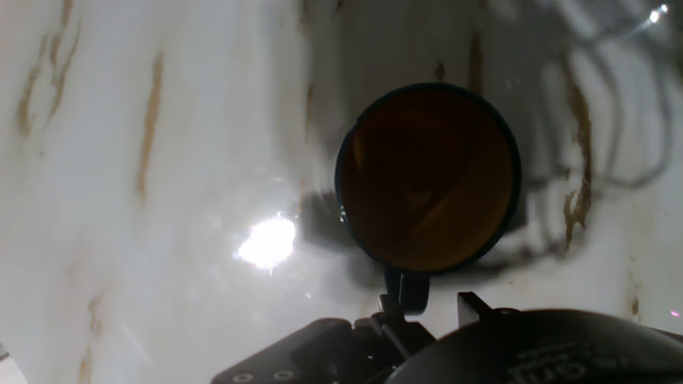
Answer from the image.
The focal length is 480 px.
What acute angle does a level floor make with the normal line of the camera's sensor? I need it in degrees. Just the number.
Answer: 85
